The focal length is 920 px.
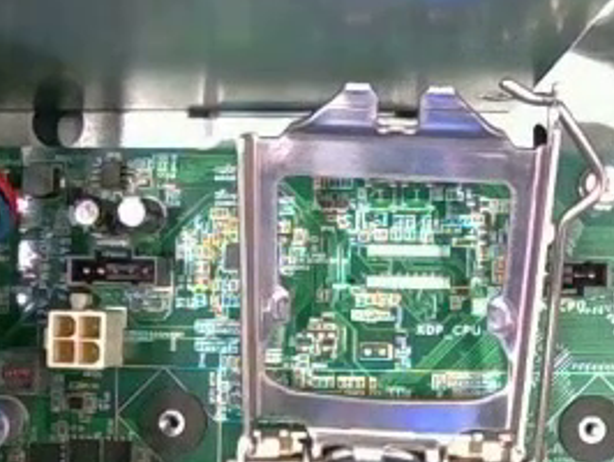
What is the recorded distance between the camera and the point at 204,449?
6.49 inches

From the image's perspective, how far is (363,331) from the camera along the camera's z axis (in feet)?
0.541

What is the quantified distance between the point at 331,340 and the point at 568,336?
0.141ft

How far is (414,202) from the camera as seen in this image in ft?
0.545

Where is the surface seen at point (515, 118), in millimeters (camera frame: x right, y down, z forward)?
(31, -17, 137)

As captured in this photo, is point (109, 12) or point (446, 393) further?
point (446, 393)

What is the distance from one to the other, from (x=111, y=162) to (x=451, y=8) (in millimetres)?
79

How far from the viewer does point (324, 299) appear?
166 millimetres

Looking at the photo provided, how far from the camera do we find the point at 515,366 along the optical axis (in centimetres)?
15.0

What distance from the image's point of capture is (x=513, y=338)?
0.148 metres

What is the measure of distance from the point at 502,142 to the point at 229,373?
65 mm

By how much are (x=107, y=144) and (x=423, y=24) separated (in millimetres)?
80

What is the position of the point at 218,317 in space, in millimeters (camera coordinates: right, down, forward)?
(-16, 16, 167)

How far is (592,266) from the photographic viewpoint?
15.6 centimetres

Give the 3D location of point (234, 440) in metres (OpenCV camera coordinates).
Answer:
(-0.013, 0.038, 0.165)

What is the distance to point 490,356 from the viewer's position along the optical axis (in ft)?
0.536

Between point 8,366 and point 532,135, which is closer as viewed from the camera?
point 532,135

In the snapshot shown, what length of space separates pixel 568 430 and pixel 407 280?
0.040 m

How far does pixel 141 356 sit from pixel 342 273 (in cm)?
4.0

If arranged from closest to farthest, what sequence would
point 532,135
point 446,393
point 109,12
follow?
1. point 109,12
2. point 532,135
3. point 446,393

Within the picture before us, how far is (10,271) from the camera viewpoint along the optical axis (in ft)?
0.555

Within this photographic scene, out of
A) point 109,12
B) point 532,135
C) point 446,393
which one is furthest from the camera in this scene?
point 446,393
